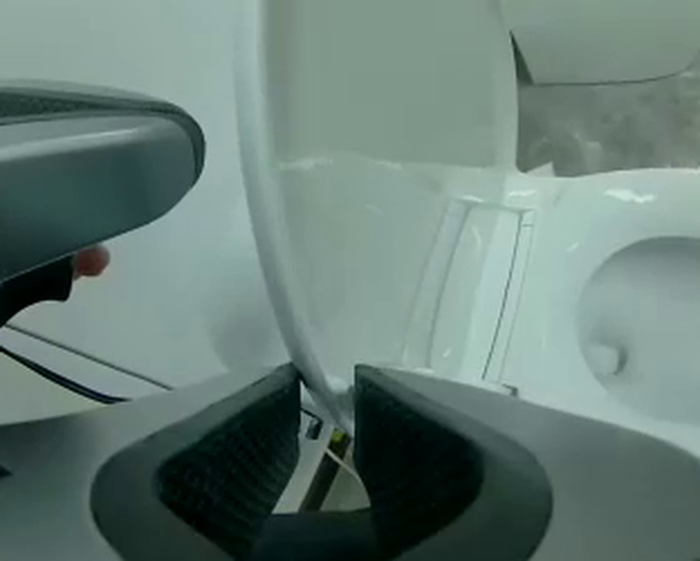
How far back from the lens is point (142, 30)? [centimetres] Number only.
34.1
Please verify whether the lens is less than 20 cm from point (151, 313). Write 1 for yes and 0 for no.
0
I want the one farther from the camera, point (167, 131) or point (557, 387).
point (557, 387)
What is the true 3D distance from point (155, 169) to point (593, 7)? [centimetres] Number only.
104.4
